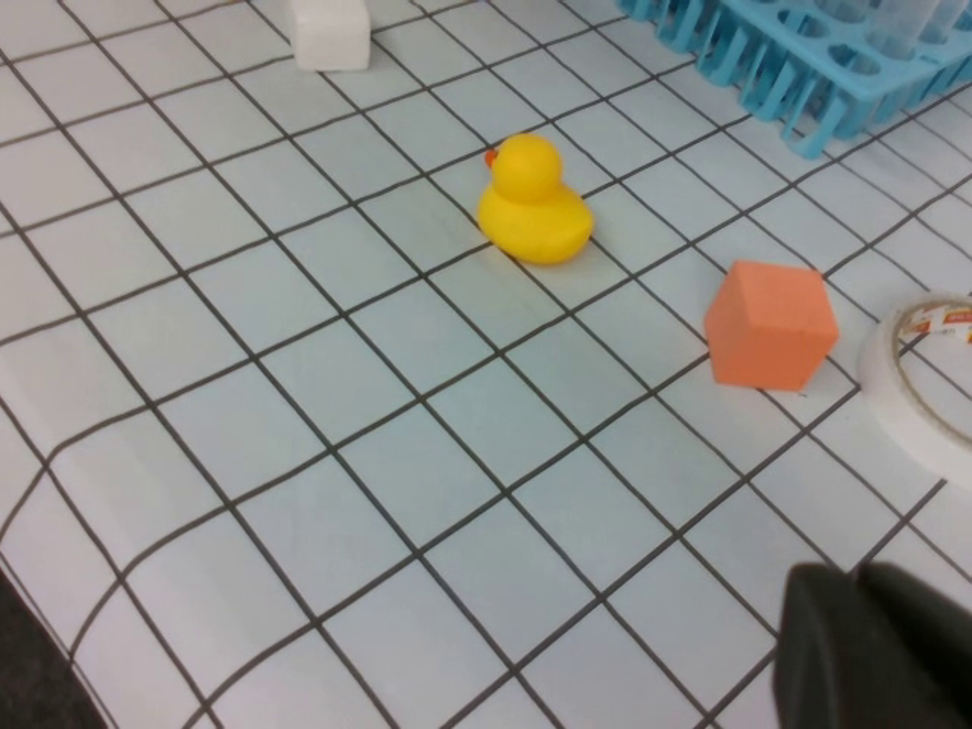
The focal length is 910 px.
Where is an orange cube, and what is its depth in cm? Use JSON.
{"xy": [770, 322], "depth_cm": 35.4}
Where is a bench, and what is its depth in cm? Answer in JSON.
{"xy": [306, 381], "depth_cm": 34.1}
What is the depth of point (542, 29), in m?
0.517
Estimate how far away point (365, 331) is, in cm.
36.1
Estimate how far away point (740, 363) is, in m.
0.370
